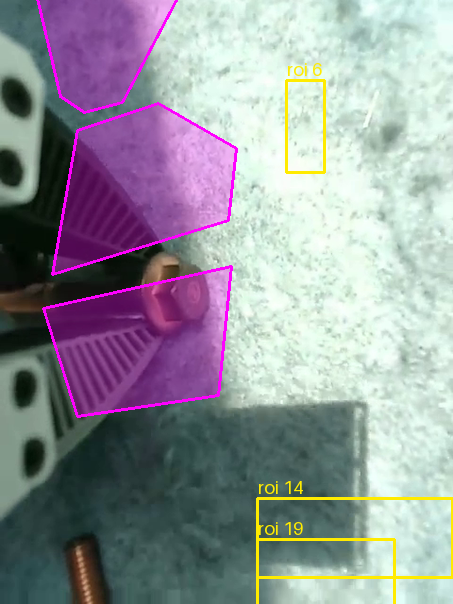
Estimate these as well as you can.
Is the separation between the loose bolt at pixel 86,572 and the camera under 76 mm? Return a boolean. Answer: False
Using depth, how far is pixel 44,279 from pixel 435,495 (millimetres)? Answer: Roughly 118 mm in a straight line.
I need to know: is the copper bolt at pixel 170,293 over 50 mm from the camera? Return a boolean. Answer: True
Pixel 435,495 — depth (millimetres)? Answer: Pixel 435,495 sits about 88 mm away.
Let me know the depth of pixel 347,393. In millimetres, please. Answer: Depth: 96 mm.
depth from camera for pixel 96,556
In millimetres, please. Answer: Pixel 96,556 sits about 122 mm away.
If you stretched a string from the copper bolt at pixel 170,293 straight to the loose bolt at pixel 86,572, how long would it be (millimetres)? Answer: That's roughly 84 mm.
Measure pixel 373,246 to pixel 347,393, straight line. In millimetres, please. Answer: approx 33 mm
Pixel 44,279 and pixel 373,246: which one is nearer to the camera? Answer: Pixel 373,246, by the look of it.
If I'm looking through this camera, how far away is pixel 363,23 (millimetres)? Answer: About 98 mm from the camera.
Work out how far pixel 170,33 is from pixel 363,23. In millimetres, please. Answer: It's about 52 mm.
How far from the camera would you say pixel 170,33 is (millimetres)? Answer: 119 mm from the camera.
